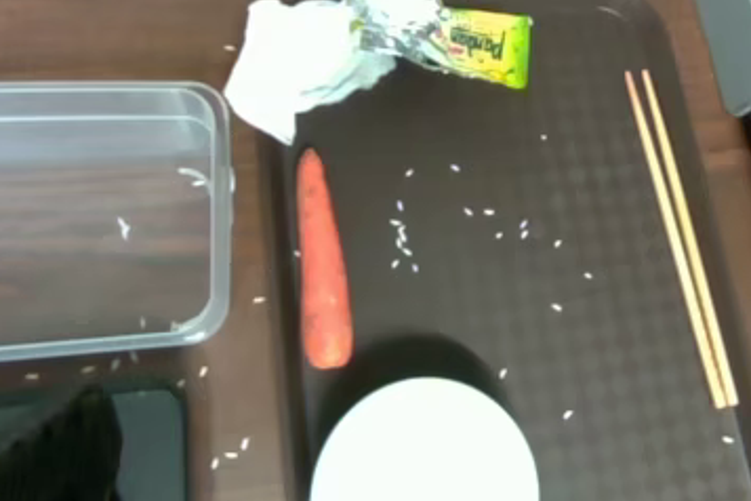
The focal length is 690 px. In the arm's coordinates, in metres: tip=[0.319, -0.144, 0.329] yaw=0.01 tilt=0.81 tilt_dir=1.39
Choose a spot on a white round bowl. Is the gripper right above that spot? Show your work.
White round bowl: at (423, 470)
Going straight down, the gripper lands at: (335, 408)
Offset right in the image ≈ 0.053 m
Offset up in the image ≈ -0.034 m
Image right, in the arm's axes = (cos(yaw), sin(yaw)) = (cos(0.01), sin(0.01)) = (1.000, 0.010)
Image up, in the arm's axes = (-sin(yaw), cos(yaw)) = (-0.010, 1.000)
Move = offset right × image right + offset up × image up = 0.053 × (1.000, 0.010) + (-0.034) × (-0.010, 1.000) = (0.053, -0.033) m
New position = tip + move = (0.319, -0.144) + (0.053, -0.033) = (0.372, -0.177) m
Distance to move = √(0.053² + (-0.033)²) = 0.062 m
Lined up (within 0.02 m)? 0.062 ≥ 0.02, so no
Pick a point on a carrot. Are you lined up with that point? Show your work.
Carrot: at (325, 299)
Going straight down, the gripper lands at: (335, 408)
Offset right in the image ≈ -0.010 m
Offset up in the image ≈ 0.060 m
Image right, in the arm's axes = (cos(yaw), sin(yaw)) = (cos(0.01), sin(0.01)) = (1.000, 0.010)
Image up, in the arm's axes = (-sin(yaw), cos(yaw)) = (-0.010, 1.000)
Move = offset right × image right + offset up × image up = -0.010 × (1.000, 0.010) + 0.060 × (-0.010, 1.000) = (-0.011, 0.060) m
New position = tip + move = (0.319, -0.144) + (-0.011, 0.060) = (0.308, -0.084) m
Distance to move = √((-0.011)² + 0.060²) = 0.061 m
Lined up (within 0.02 m)? 0.061 ≥ 0.02, so no
